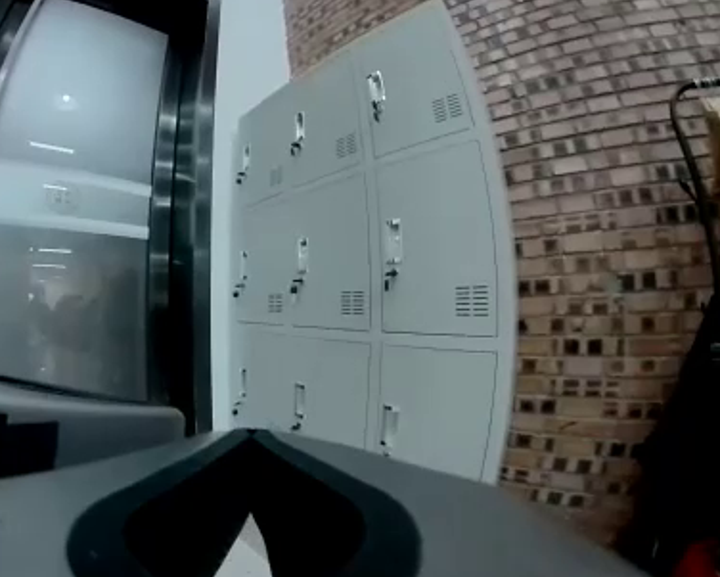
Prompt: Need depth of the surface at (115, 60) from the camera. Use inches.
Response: 30.4 inches.

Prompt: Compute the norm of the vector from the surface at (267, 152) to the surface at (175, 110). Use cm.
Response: 60.4 centimeters.

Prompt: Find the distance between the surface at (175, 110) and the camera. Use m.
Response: 1.034 meters.

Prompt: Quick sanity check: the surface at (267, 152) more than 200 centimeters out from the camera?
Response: No.

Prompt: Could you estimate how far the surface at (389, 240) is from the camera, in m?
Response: 0.725 meters.

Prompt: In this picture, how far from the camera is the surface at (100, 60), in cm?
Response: 71.0 centimeters.

